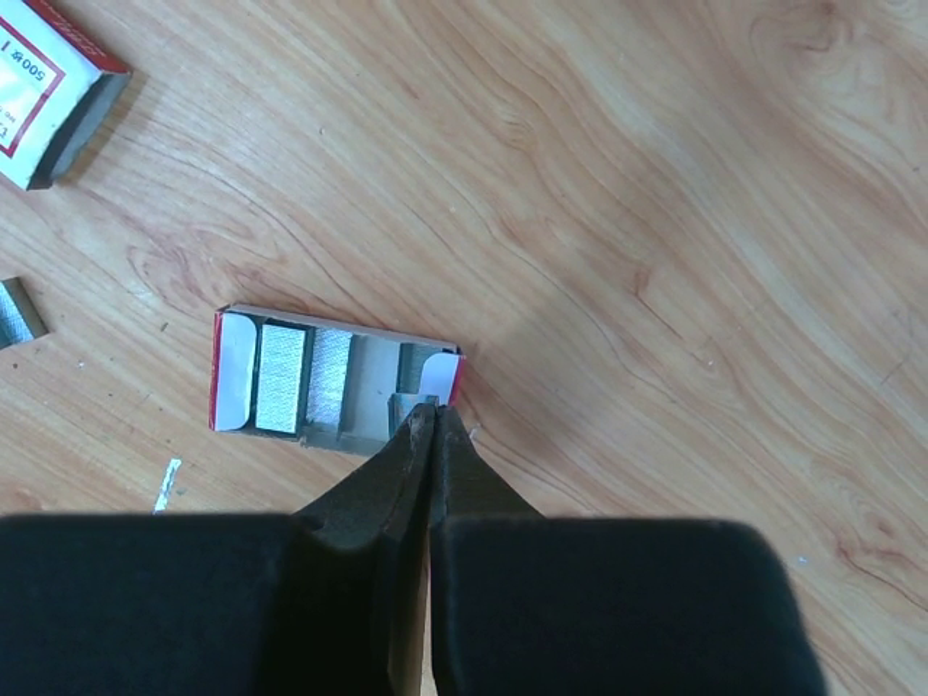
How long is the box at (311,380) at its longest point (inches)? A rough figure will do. 3 inches
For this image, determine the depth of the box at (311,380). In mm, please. 169 millimeters
